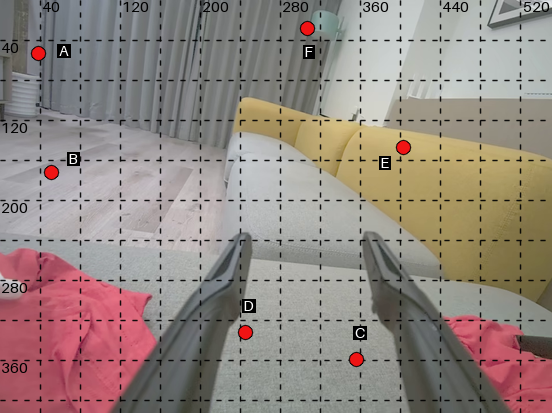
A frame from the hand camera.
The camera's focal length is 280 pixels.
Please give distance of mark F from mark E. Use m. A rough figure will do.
2.89
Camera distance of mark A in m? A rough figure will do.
3.01
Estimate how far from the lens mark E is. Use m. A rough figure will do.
1.10
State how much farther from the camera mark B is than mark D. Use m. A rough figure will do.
1.28
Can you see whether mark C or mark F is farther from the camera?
mark F
